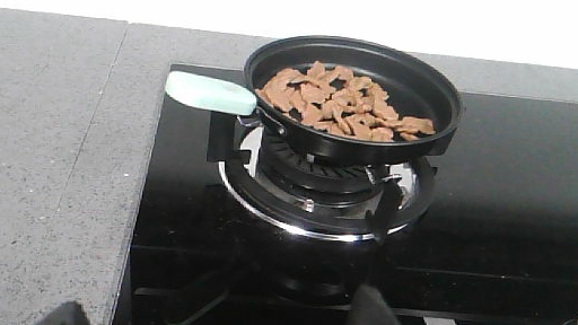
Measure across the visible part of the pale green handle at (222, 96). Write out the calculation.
Actual size ≈ 6.0 cm
Endpoints: (166, 85), (256, 103)
Size in the image = √((256 - 166)² + (103 - 85)²) = 92 px
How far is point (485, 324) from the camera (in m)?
0.371
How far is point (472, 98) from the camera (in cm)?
60.8
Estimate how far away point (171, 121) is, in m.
0.517
